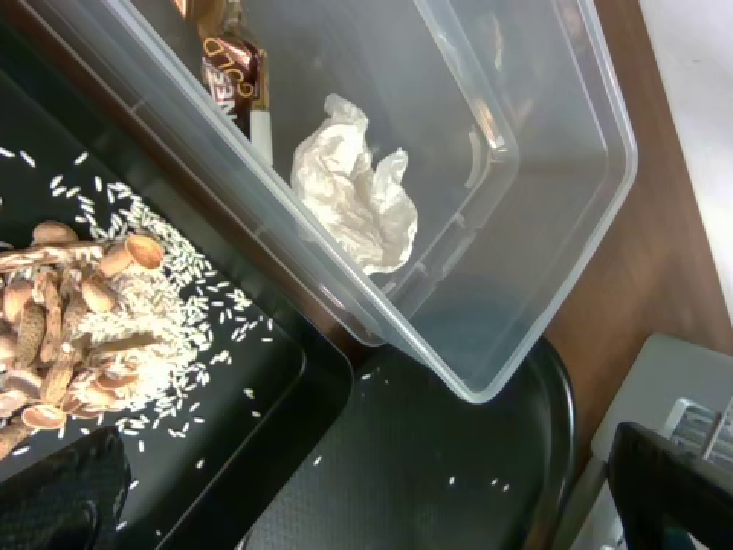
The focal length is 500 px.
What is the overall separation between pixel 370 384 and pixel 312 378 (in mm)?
52

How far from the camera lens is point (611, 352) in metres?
0.546

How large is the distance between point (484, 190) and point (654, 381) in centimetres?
35.9

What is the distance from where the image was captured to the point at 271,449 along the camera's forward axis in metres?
0.295

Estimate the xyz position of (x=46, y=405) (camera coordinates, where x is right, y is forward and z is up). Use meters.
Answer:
(-0.143, 0.221, -0.058)

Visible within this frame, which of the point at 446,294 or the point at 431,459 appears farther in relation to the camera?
the point at 431,459

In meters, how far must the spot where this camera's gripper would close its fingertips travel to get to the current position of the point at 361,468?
0.279

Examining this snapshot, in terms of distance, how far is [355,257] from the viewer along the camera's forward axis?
0.254 meters

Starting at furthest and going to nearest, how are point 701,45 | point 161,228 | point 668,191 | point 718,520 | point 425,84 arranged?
point 668,191 > point 701,45 > point 425,84 > point 161,228 > point 718,520

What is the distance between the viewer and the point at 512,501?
1.563ft

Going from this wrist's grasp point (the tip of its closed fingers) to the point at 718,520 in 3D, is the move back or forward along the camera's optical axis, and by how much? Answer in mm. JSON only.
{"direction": "back", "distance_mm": 29}

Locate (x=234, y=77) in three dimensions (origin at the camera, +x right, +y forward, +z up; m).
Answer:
(-0.058, 0.218, 0.087)

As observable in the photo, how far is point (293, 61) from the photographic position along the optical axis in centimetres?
26.7

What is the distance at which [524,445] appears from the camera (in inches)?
18.45

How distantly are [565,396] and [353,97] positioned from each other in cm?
34.1

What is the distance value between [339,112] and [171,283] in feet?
0.394

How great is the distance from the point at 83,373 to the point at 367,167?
0.543ft

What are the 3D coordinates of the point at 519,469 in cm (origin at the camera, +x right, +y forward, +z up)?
(14.7, 47.2, -18.7)

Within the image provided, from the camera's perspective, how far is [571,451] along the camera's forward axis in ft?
1.593

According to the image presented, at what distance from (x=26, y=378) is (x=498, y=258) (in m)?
0.263

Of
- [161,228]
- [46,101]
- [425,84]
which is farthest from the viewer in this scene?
[425,84]

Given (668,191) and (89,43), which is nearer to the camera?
(89,43)

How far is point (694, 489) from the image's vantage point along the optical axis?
0.233 ft

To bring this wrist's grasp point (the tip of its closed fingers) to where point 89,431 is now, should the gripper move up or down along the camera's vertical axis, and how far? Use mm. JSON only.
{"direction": "down", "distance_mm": 43}

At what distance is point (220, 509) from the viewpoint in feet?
0.939

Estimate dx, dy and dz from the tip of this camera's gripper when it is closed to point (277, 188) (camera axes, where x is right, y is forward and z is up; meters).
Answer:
(-0.030, 0.072, 0.063)

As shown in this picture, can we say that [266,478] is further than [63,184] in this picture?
Yes
